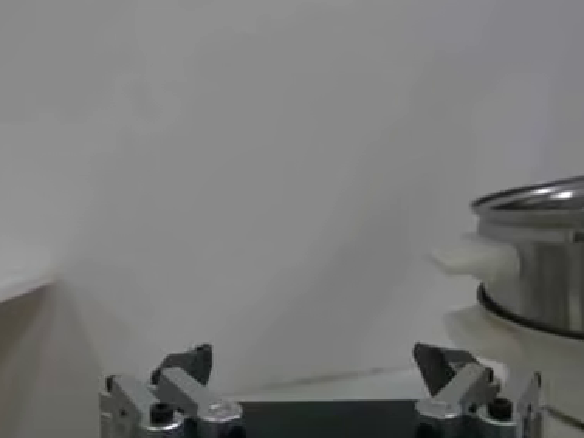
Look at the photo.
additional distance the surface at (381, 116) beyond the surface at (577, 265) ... 365mm.
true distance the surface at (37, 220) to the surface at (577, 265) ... 623mm.
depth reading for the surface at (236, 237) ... 657mm.
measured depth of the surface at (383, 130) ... 642mm.
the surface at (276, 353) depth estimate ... 667mm.
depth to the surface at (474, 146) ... 641mm.
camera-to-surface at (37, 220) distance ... 662mm.
